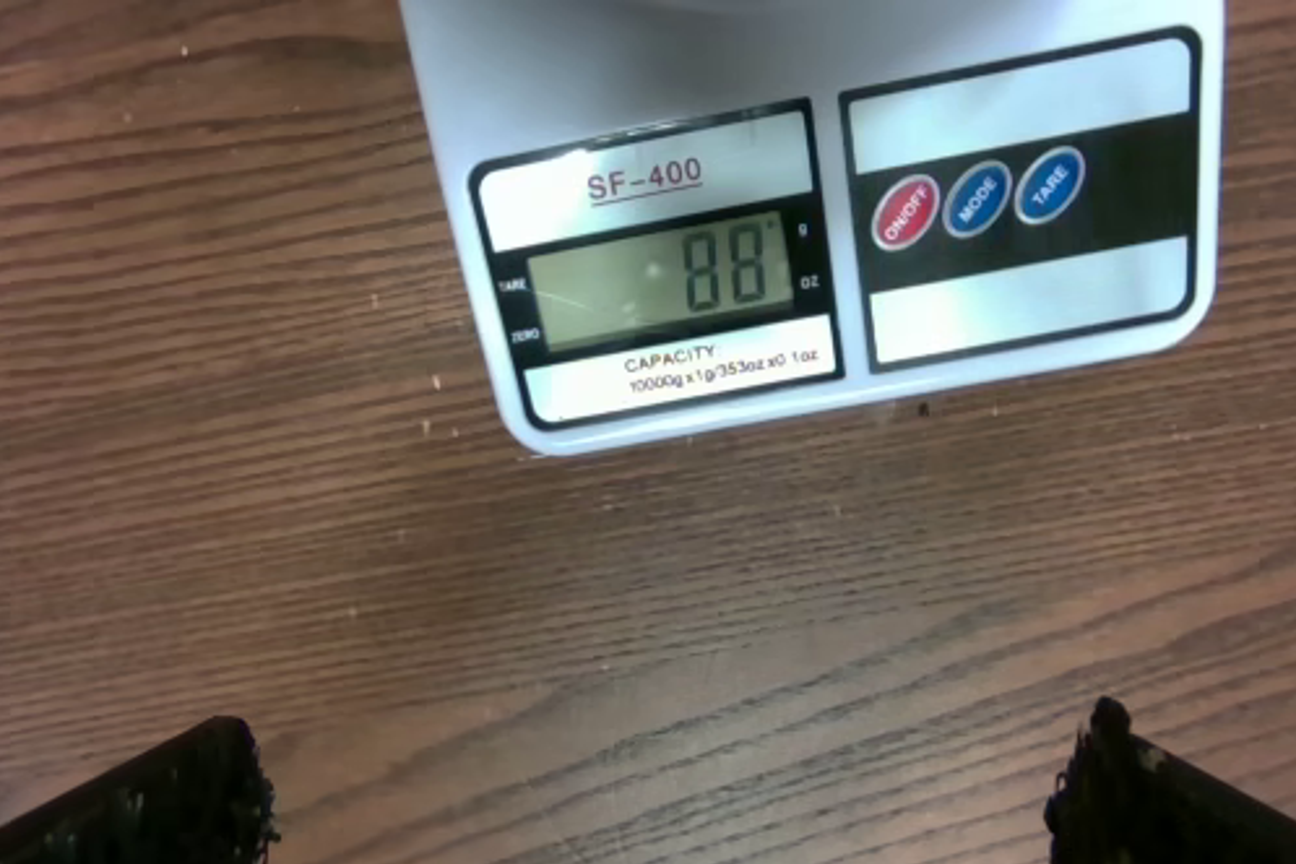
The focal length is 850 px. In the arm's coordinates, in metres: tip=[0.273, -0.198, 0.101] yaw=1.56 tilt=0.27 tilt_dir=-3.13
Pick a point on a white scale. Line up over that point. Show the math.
White scale: pixel (813, 206)
Where the gripper would land: (679, 526)
Offset right in the picture ≈ 0.026 m
Offset up in the picture ≈ 0.071 m
Picture right, in the arm's axes = (cos(yaw), sin(yaw)) = (cos(1.56), sin(1.56)) = (0.011, 1.000)
Picture up, in the arm's axes = (-sin(yaw), cos(yaw)) = (-1.000, 0.011)
Move = offset right * picture right + offset up * picture up = 0.026 * (0.011, 1.000) + 0.071 * (-1.000, 0.011) = (-0.071, 0.027) m
Target = tip + move = (0.273, -0.198) + (-0.071, 0.027) = (0.202, -0.171) m
Distance to move = sqrt((-0.071)^2 + 0.027^2) = 0.076 m
Lined up already (within 0.02 m)? 0.076 >= 0.02, so no
